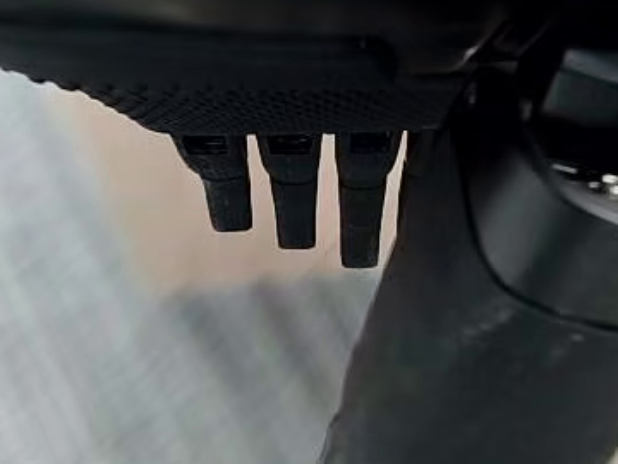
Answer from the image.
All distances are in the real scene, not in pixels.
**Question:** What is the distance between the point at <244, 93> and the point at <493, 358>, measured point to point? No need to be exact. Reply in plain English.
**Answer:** 0.05 m

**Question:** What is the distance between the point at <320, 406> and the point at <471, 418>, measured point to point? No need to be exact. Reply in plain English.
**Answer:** 0.55 m

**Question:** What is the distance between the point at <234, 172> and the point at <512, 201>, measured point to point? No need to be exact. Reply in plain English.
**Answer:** 0.10 m

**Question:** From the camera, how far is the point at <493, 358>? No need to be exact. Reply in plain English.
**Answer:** The depth is 0.06 m.

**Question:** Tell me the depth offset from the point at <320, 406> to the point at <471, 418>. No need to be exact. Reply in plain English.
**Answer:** Depth difference is -0.52 m.

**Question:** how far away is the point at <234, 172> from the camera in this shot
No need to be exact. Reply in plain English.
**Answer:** About 0.14 m.

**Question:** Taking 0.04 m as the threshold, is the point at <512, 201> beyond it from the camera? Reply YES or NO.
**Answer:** YES

